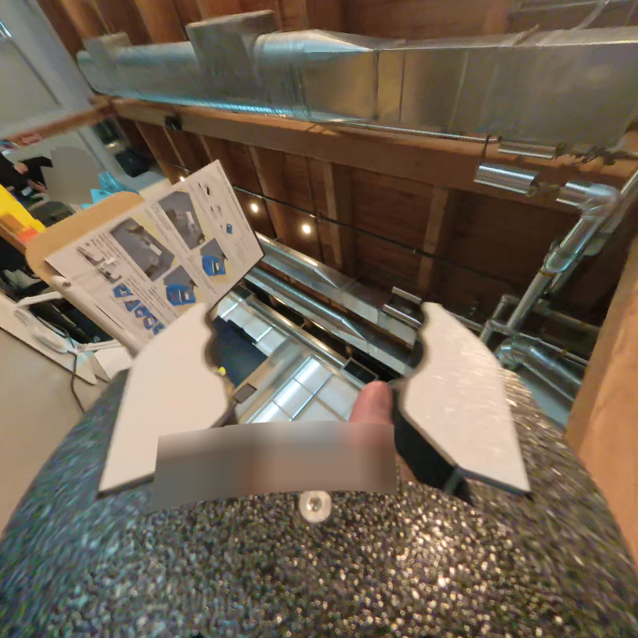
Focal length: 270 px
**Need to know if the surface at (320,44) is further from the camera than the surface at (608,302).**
no

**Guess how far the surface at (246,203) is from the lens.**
The camera is 4.71 m from the surface at (246,203).

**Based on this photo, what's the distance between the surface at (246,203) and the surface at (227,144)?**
0.88 m or so.

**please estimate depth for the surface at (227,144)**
It's about 4.22 m away.

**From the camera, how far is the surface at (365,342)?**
It's 3.97 m away.

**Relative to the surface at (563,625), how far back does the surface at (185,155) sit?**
It's 4.69 m deeper.

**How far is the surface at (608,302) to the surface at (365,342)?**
Estimated: 2.51 m.

